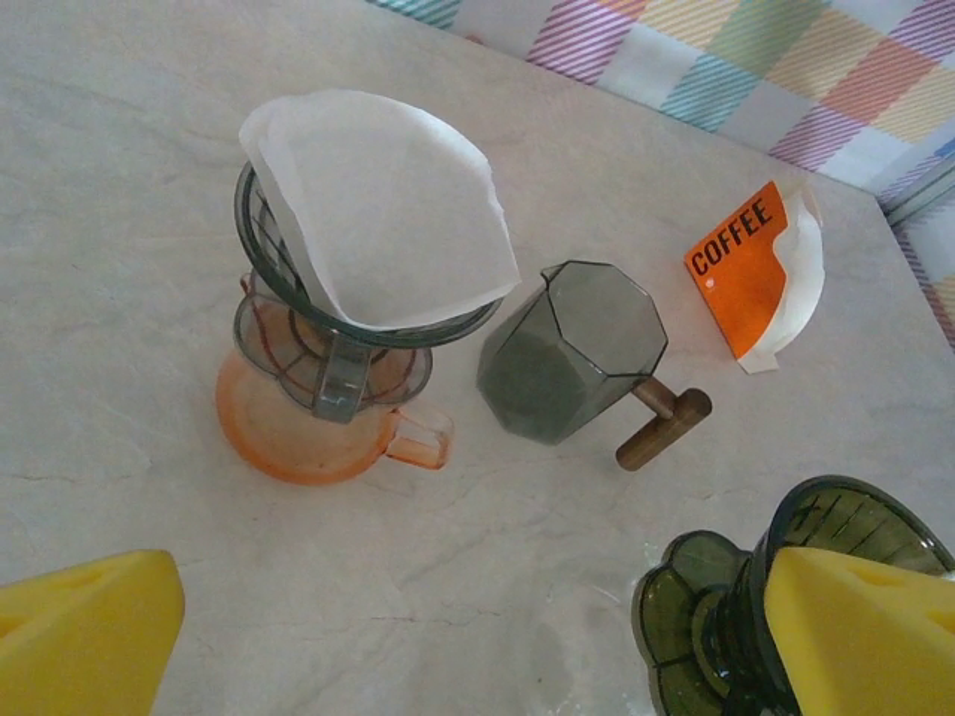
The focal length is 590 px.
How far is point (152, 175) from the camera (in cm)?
37.9
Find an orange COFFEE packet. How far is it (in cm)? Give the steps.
Location: (745, 269)
Opposite edges: (723, 220), (808, 318)
Apparent size = √((808 - 723)² + (318 - 220)²) = 130 px
True size ≈ 11.1 cm
Depth = focal length × true size / apparent size = 590 × 11.1 / 130 = 50.4 cm
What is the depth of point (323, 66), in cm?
49.4
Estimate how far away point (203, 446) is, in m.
0.313
